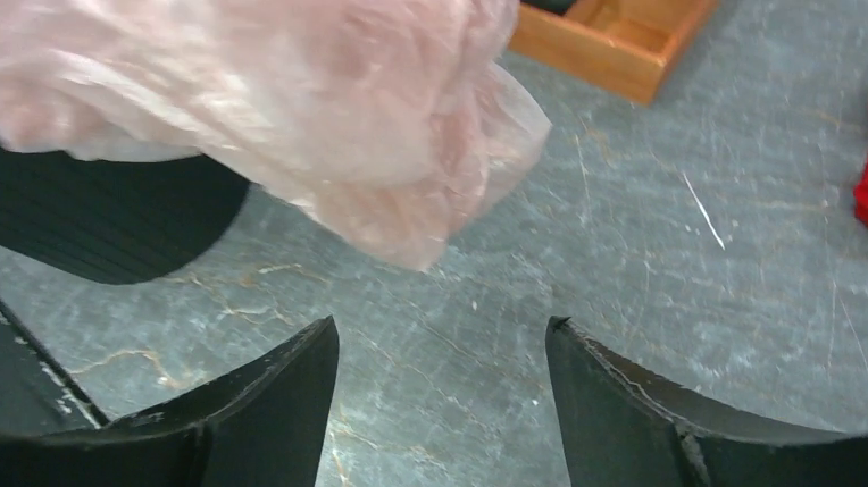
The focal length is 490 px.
fingertip-to-trash bin at x=113, y=220 distance: 27.7 centimeters
